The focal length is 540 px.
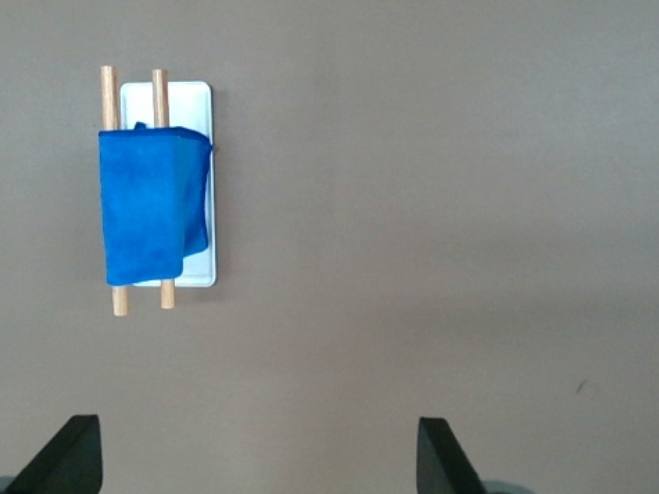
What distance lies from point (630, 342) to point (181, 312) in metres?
0.54

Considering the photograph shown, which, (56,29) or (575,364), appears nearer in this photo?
(56,29)

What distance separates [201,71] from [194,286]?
0.26 metres

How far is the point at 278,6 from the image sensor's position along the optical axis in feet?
1.99

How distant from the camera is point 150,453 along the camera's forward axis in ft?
2.22

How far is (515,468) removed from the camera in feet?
2.25

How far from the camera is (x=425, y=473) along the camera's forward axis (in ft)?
0.49

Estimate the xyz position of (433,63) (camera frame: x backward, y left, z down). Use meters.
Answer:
(-0.618, -0.117, -0.209)

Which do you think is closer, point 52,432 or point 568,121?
point 568,121

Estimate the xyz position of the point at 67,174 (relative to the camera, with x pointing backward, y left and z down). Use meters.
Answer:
(-0.628, 0.317, -0.088)

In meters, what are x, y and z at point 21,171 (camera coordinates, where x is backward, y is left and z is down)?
(-0.626, 0.374, -0.092)

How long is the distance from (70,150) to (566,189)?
58.7 cm

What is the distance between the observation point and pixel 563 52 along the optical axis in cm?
61.9

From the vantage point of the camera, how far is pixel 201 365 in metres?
0.66

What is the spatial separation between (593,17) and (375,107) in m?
0.26

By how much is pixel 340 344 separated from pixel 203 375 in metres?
0.18

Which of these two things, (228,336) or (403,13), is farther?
(228,336)

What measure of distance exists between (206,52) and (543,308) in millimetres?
499

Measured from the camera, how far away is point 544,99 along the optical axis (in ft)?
2.05

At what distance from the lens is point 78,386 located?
66.3 cm

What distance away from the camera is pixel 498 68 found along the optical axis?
62.0cm
